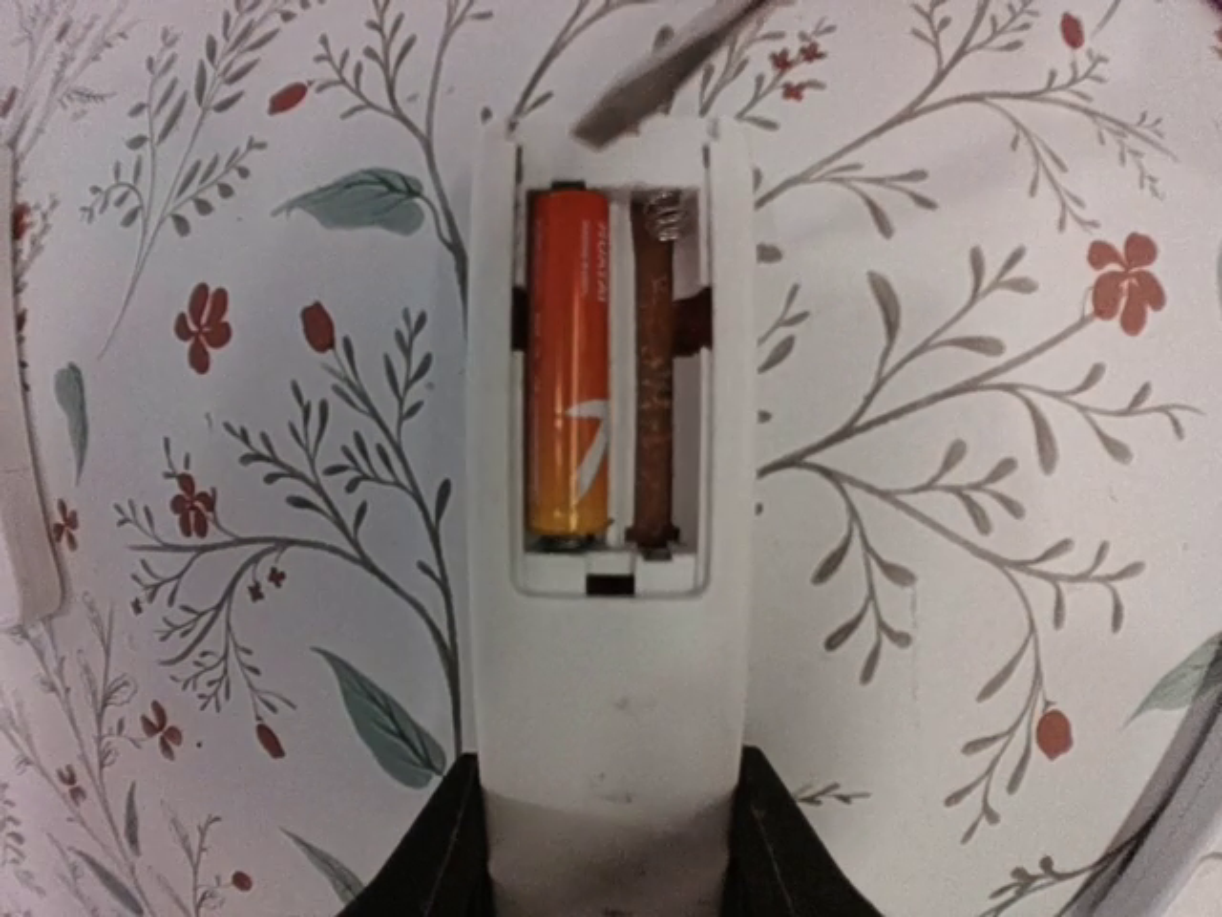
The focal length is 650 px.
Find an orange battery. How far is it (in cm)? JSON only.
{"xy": [569, 234], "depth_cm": 7.6}
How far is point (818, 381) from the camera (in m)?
0.09
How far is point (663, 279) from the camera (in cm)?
8.1
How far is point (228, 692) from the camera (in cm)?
11.3
